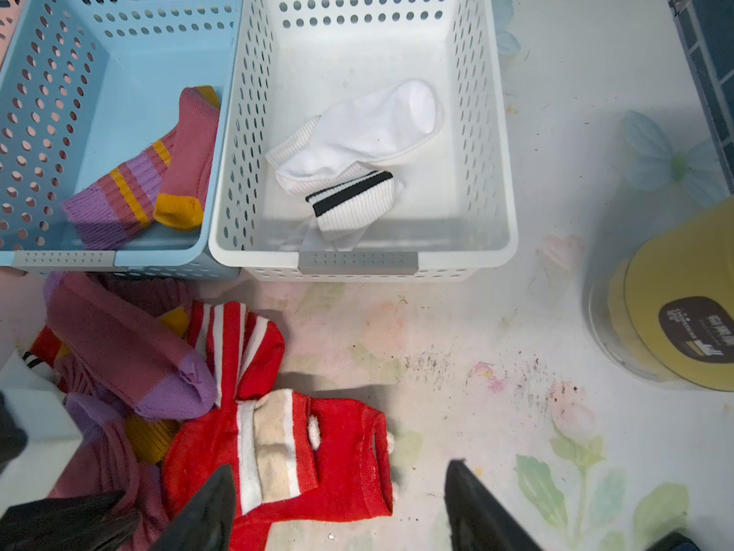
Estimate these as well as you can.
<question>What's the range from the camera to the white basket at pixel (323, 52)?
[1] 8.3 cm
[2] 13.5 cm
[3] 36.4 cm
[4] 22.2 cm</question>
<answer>3</answer>
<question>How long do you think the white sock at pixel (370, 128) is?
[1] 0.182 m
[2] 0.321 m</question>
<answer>1</answer>
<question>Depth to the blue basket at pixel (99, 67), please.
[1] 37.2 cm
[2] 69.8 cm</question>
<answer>1</answer>
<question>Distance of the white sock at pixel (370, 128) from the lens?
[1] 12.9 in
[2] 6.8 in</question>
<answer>1</answer>
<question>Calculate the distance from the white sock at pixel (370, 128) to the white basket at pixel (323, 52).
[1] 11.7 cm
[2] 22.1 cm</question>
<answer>1</answer>
